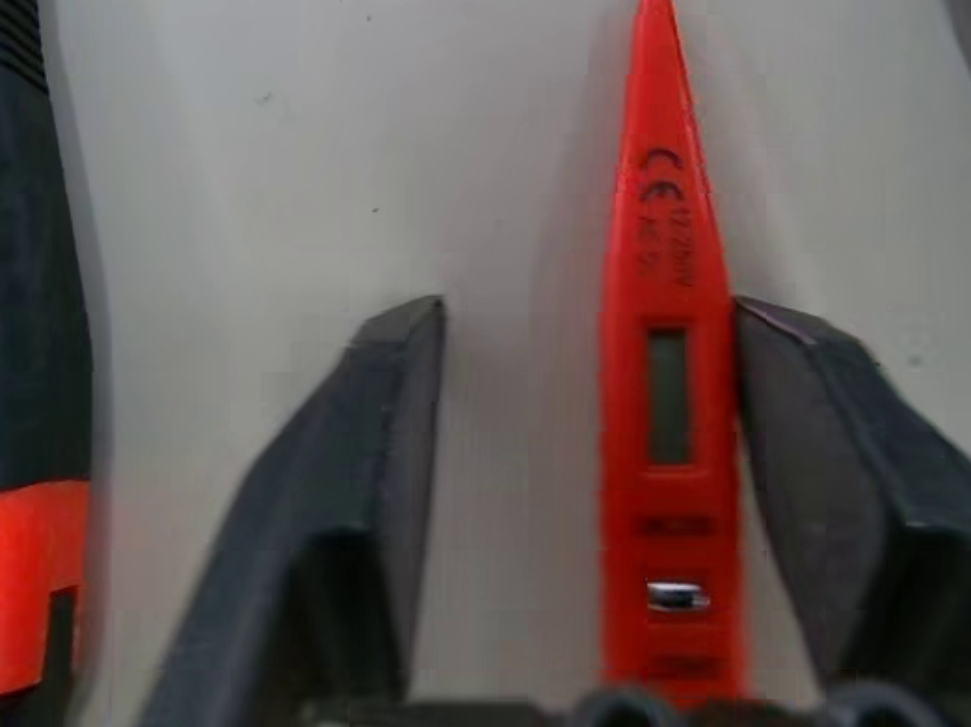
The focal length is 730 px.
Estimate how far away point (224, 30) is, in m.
0.113
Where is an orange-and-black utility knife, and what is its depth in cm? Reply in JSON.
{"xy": [10, 309], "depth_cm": 9.3}
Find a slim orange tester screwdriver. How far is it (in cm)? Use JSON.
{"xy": [670, 473], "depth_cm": 9.0}
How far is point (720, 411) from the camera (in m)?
0.092
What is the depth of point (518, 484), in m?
0.100
